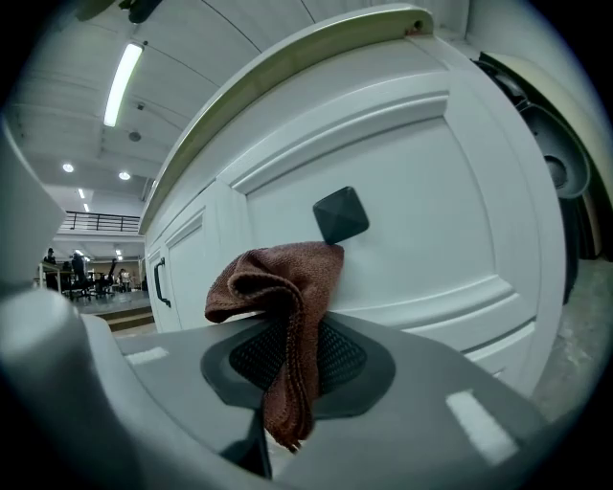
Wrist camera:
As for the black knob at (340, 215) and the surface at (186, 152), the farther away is the surface at (186, 152).
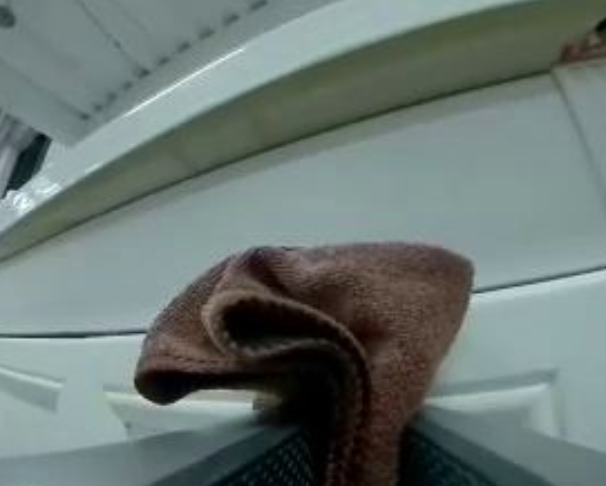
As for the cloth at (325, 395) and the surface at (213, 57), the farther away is the surface at (213, 57).
